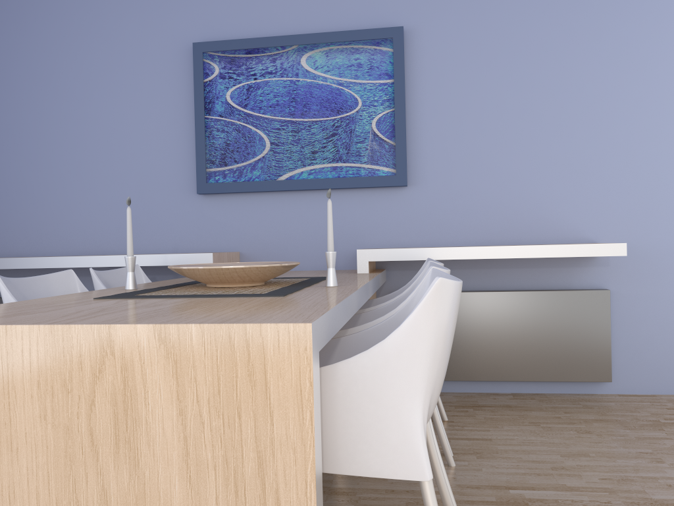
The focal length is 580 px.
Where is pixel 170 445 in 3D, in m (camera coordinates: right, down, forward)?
(-0.33, 0.38, 1.14)

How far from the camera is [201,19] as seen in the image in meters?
3.55

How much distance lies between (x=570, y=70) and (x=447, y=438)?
2.11 meters

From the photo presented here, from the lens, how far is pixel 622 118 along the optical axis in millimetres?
3213

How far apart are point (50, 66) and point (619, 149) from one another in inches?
136

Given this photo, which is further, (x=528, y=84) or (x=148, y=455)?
(x=528, y=84)

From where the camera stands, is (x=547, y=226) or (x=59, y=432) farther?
(x=547, y=226)

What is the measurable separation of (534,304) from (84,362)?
2600 millimetres

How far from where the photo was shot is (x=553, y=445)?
8.07 feet

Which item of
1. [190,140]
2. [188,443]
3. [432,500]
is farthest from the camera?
[190,140]

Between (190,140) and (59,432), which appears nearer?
(59,432)

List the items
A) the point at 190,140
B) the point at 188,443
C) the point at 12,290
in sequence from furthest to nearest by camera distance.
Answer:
the point at 190,140, the point at 12,290, the point at 188,443

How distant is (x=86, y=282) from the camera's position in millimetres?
3683

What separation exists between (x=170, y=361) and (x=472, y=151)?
2577mm

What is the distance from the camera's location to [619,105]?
10.5 feet

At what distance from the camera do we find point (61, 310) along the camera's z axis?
4.76 ft

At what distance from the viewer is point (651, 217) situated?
3200 millimetres

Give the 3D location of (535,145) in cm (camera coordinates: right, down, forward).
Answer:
(112, -60, 328)

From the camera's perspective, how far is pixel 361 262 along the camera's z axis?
297cm

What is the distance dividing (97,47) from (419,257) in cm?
243

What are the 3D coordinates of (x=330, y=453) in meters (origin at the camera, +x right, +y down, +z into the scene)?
(-0.01, 0.43, 1.26)

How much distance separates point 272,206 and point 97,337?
239 centimetres

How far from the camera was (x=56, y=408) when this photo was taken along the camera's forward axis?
1.18 metres
